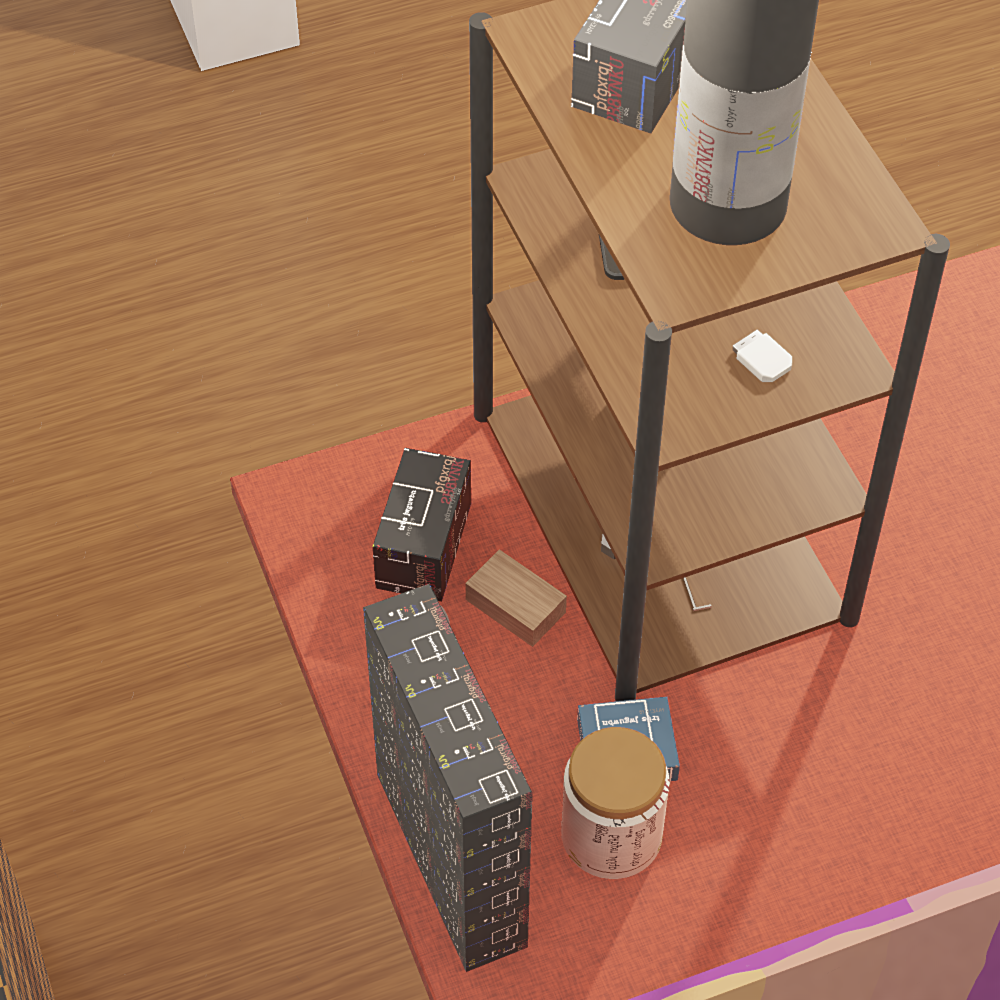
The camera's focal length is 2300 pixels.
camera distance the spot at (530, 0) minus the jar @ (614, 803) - 1.84 m
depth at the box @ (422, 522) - 2.09 m
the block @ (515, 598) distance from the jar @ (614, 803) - 0.28 m
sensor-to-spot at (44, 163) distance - 3.50 m
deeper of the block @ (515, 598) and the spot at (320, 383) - The spot at (320, 383)
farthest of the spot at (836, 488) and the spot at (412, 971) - The spot at (412, 971)
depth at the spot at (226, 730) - 2.93 m
